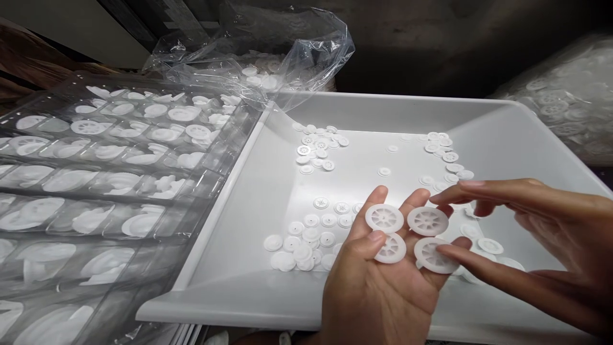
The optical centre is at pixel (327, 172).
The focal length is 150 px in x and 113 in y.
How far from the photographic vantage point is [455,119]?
0.32 metres

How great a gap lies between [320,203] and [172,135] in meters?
0.25

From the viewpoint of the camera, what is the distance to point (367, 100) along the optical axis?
0.30 m

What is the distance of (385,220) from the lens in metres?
0.12

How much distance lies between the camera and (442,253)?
0.319 feet

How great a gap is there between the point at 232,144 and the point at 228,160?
0.120ft

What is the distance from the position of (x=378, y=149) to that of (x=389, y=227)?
26.3cm

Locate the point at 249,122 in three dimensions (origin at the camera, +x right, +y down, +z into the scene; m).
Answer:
(-0.132, -0.112, 0.262)

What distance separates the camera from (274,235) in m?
0.23

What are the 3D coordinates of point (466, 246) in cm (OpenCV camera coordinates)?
(10.0, 7.1, 10.9)

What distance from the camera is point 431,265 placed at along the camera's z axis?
0.10m

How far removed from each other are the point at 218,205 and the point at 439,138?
17.87 inches

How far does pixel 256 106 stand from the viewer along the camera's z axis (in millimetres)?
260

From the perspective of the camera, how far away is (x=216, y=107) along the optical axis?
258 mm

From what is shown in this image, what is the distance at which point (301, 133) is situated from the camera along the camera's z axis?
0.35m

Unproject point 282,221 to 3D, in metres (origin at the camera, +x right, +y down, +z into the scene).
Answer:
(-0.068, 0.104, 0.241)
